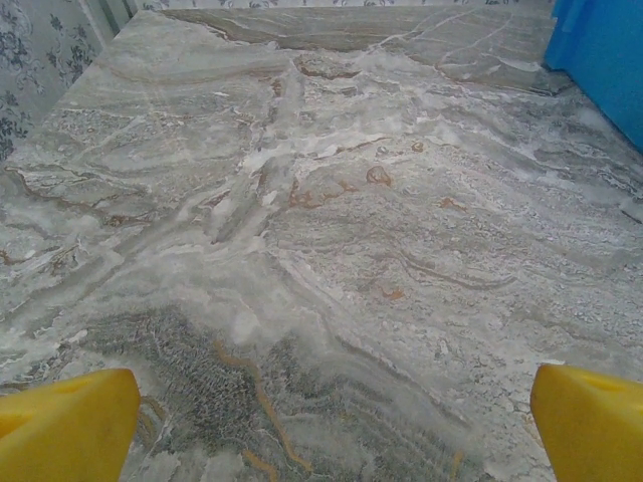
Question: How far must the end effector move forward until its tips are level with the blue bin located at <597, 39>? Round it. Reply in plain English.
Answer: The gripper's remaining advance to be level with the blue bin located at <597, 39> is 20 centimetres.

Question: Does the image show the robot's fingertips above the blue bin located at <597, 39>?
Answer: No.

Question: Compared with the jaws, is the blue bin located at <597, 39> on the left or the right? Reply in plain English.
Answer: With respect to the fingers, the blue bin located at <597, 39> is located on the right.

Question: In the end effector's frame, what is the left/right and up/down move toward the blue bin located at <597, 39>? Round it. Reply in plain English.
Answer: The in-plane displacement from the gripper axis to the blue bin located at <597, 39> amounts to 16 centimetres right and 8 centimetres up.

